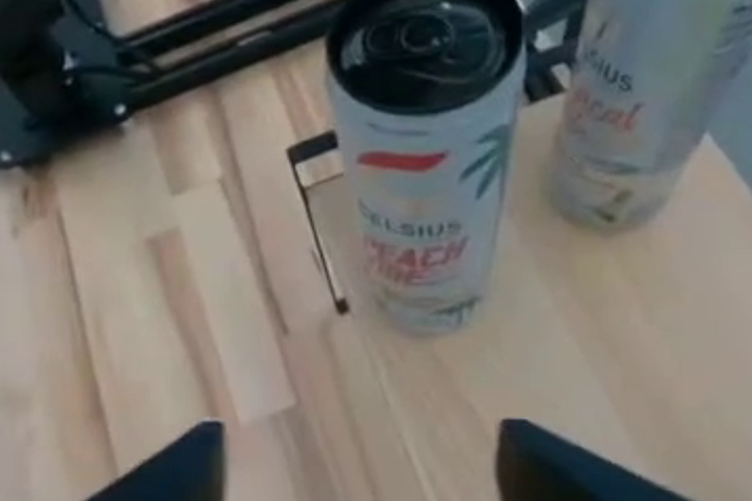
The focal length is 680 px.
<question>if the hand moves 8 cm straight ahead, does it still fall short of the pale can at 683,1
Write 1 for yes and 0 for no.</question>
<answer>1</answer>
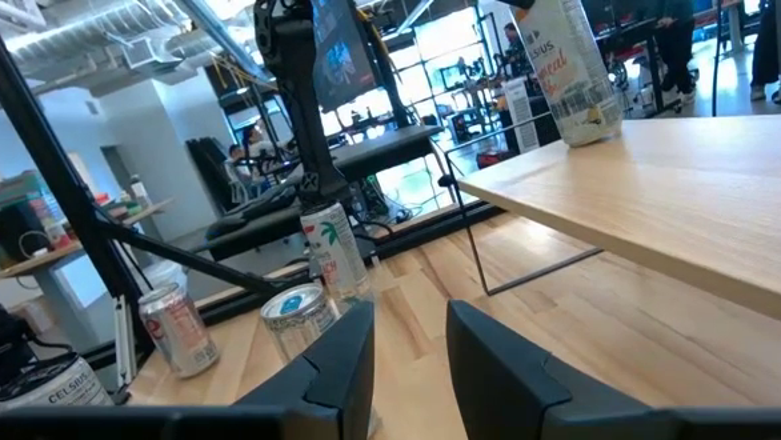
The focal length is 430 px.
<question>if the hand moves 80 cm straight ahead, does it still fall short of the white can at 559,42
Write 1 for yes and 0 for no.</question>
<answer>0</answer>
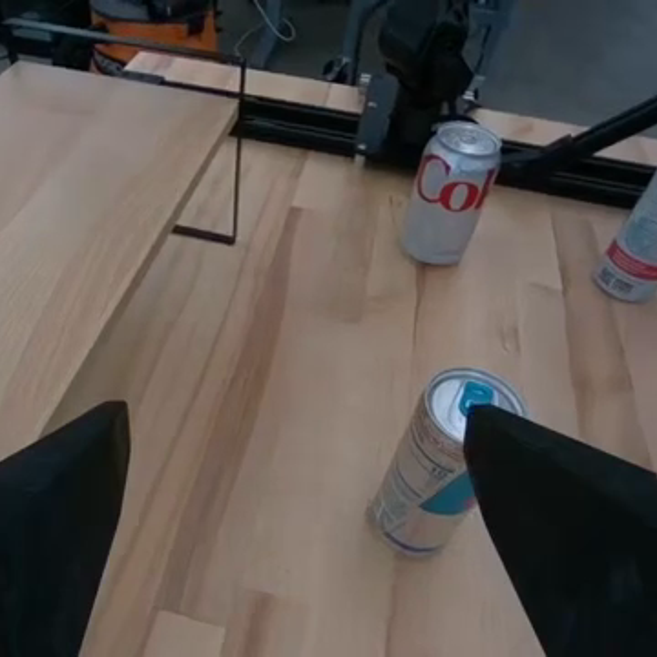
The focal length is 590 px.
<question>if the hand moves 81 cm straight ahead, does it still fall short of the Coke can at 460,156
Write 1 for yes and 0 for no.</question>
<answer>0</answer>
